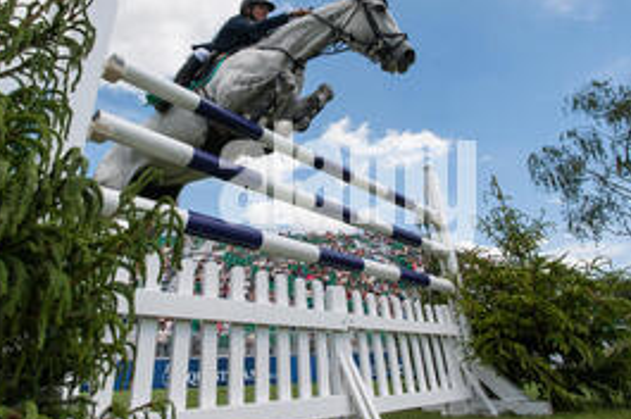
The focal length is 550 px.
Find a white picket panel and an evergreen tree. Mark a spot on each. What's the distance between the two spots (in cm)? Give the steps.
White picket panel: pixel (296, 339), depth ≈ 335.0 cm
Evergreen tree: pixel (551, 317), depth ≈ 445.1 cm
Gap in the image plane ≈ 195.7 cm
Depth gap = 445.1 - 335.0 = 110.1 cm
Total distance = √(gap in the image plane² + depth gap²) = √(195.7² + 110.1²) = 224.5 cm
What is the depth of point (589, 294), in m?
4.544
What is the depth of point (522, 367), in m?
4.469
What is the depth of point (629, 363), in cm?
453.8
